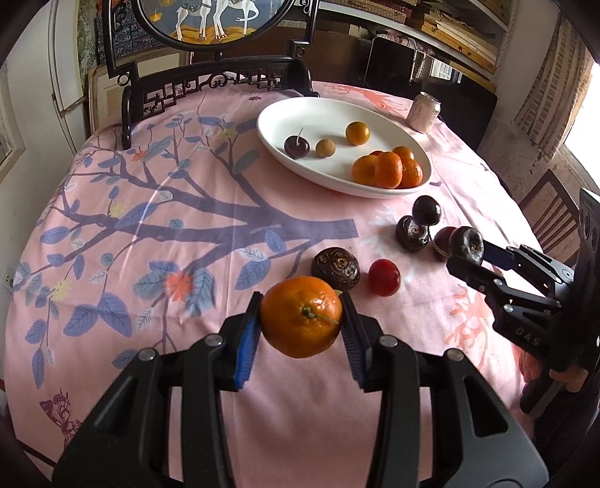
- How far is the white oval plate at column 300, row 113 away from the cherry at column 297, row 146?
- ~12.1 centimeters
- Based on this photo, what's the distance between the orange mandarin at column 301, row 316 and the spot at pixel column 351, row 102?
- ~52.9 centimeters
- Which sits closer to the camera, the cherry at column 297, row 146 or the orange mandarin at column 301, row 316, in this frame?
- the orange mandarin
- Tell me: the white oval plate at column 300, row 113 or the spot at pixel column 269, row 94, which is nearer the camera?
- the white oval plate at column 300, row 113
- From this vantage point, how far off is the spot at pixel column 402, row 329?
- ~17.5 centimeters
- i need the depth for the spot at pixel column 178, row 181
- ~23.8 centimeters
- How far away does the spot at pixel column 259, row 286 sit from the point where this was shot?
- ~18.1 centimeters
